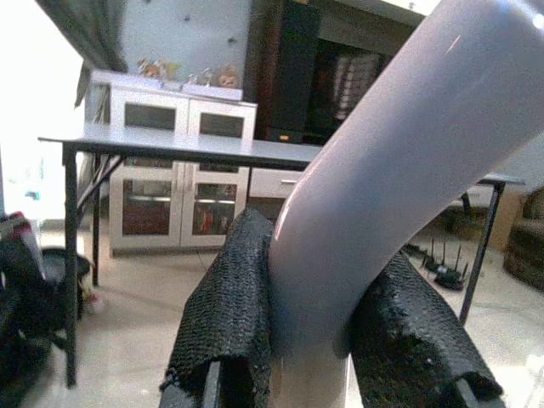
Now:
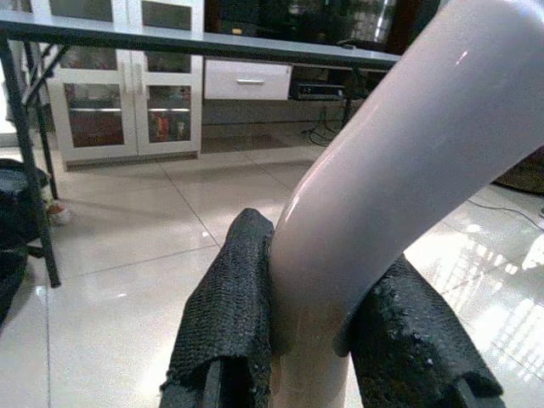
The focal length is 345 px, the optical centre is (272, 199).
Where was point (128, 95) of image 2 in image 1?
[178, 192]
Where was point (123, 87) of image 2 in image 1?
[175, 185]
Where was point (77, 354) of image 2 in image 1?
out of view
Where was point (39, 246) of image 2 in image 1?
[64, 338]
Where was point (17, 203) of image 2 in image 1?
[57, 292]
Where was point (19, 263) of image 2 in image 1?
[41, 354]
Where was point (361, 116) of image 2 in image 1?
on the gripper
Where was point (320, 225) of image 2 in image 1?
moved
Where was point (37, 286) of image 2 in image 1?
[53, 385]
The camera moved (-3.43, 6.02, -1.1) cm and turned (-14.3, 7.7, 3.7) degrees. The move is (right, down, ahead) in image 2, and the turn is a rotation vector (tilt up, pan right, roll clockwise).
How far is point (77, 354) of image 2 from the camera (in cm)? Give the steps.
Match in image 1: out of view, so can't triangulate
Depth ≈ 75.4 cm
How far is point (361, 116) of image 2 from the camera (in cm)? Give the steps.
Match in image 1: it moves with the camera, so can't triangulate
Depth ≈ 6.3 cm
